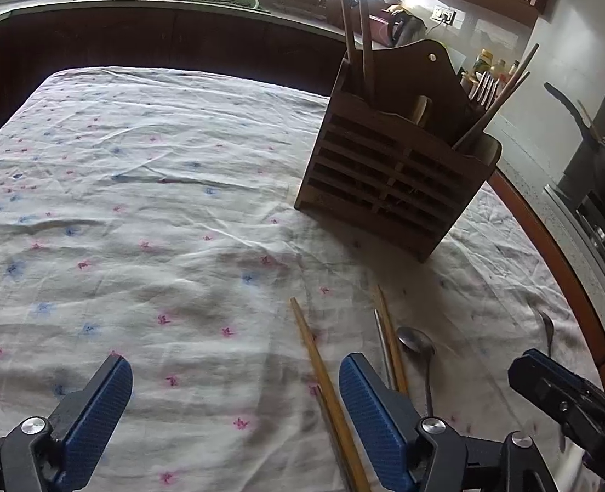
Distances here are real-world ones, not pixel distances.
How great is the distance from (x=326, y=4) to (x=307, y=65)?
0.51 m

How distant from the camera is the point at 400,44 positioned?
4.362ft

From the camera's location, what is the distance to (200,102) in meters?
0.41

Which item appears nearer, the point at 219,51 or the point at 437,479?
the point at 437,479

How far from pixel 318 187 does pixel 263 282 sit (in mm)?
108

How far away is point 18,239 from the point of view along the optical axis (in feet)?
0.59

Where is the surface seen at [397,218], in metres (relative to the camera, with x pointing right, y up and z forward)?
(0.088, 0.026, 0.304)

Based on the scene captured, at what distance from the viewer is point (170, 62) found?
114.4cm

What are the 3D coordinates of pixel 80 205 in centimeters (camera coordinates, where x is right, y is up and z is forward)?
(-17.1, 3.5, 22.2)

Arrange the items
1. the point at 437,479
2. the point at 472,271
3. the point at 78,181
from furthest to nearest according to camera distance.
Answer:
the point at 472,271
the point at 78,181
the point at 437,479

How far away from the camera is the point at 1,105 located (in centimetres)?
87.0

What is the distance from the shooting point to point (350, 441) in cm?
17.1

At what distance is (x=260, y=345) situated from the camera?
197 millimetres

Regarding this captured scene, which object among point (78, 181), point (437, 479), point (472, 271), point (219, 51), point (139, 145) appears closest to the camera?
point (437, 479)

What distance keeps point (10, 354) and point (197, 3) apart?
1.33m

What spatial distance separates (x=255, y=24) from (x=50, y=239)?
1262 millimetres

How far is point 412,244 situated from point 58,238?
30.3cm

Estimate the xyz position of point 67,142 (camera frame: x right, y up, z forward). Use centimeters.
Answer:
(-23.1, 11.1, 27.2)

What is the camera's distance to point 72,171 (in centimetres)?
24.5

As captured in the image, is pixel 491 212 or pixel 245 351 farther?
pixel 491 212

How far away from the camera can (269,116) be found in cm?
43.8

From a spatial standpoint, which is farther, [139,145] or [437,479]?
[139,145]

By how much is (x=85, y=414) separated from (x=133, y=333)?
0.376ft
